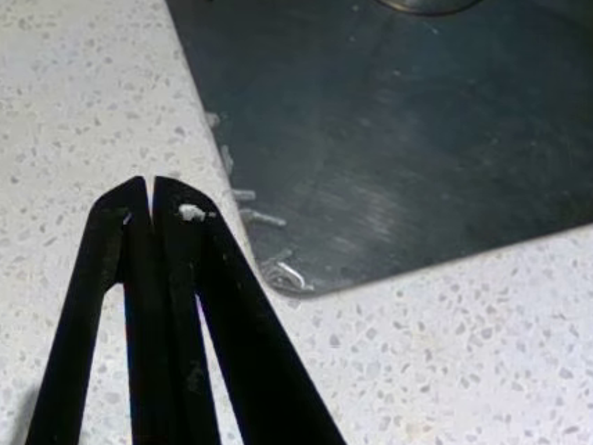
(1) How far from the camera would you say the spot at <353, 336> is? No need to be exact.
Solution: 342 millimeters.
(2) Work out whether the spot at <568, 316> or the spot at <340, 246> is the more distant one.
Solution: The spot at <340, 246>.
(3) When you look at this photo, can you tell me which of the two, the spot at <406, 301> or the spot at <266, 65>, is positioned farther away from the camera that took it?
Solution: The spot at <266, 65>.
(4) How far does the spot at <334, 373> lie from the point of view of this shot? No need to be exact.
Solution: 335 millimeters.
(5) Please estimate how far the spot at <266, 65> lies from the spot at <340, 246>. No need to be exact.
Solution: 141 millimeters.
